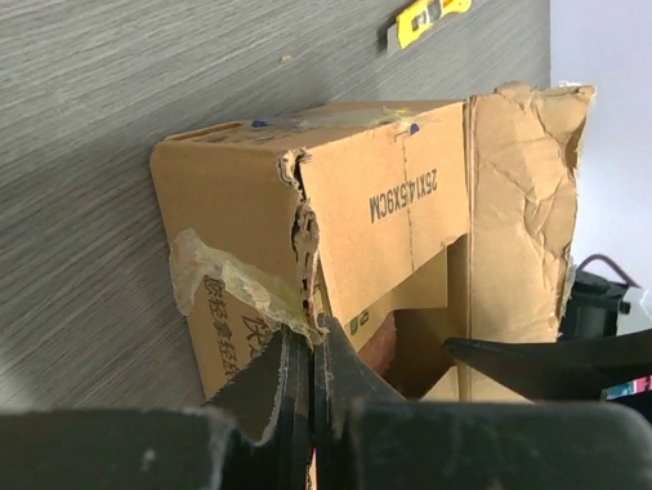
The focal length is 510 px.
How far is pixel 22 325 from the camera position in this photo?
197 millimetres

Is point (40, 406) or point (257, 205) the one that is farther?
point (40, 406)

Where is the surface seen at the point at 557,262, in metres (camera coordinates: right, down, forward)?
(0.136, 0.010, 0.298)

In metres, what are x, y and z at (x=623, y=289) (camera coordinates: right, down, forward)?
(0.314, 0.047, 0.534)

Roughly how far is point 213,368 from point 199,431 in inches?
9.31

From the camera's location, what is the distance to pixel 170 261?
9.69 inches

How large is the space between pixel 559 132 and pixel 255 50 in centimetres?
16.9

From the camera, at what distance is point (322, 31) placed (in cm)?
31.7

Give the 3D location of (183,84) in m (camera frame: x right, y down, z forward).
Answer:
(-0.068, -0.077, 0.242)

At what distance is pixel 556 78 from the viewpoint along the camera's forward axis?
0.740 metres

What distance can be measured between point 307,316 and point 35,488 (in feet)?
0.333

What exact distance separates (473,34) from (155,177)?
0.383 m

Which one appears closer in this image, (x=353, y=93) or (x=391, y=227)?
(x=391, y=227)

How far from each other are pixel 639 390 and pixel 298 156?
22.5 centimetres

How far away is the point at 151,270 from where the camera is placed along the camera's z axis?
0.242 meters

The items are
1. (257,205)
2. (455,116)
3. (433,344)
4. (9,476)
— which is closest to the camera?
(9,476)

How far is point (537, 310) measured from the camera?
0.311 metres

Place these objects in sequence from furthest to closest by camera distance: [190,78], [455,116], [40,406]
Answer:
1. [455,116]
2. [190,78]
3. [40,406]

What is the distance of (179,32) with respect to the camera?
237 mm

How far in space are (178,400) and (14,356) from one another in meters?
0.091

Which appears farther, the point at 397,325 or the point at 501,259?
the point at 397,325

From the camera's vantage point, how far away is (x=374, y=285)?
0.214 m

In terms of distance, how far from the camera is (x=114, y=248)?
224 mm
